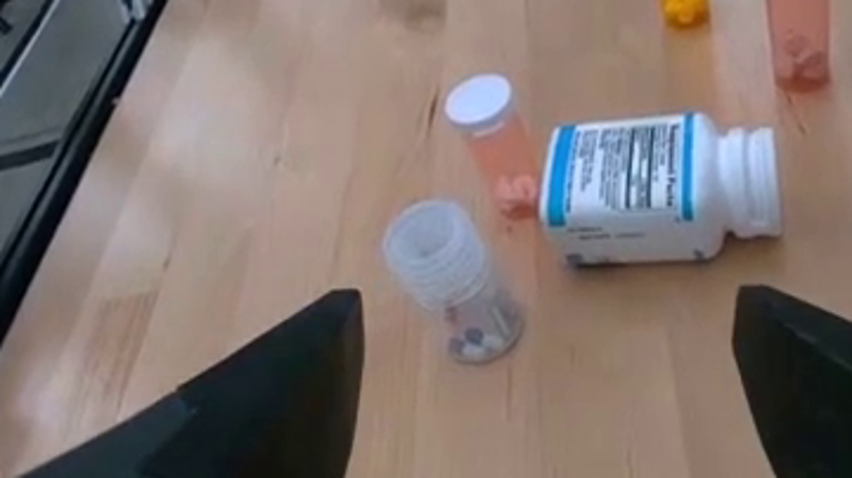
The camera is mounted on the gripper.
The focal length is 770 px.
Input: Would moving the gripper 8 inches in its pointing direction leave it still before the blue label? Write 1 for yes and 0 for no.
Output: 0
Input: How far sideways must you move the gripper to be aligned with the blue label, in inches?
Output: I'd say 1.9 inches right.
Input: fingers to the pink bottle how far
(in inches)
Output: I estimate 7.4 inches.
